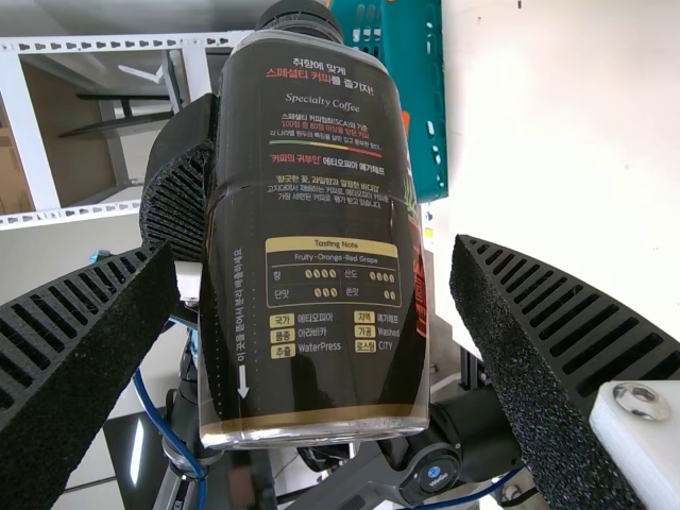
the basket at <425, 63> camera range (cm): 49.4
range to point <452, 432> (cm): 45.1
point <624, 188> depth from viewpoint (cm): 30.0
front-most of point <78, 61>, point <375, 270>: point <375, 270>
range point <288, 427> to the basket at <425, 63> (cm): 49.7
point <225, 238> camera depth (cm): 9.1
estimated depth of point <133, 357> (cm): 9.7
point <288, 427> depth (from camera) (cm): 8.9
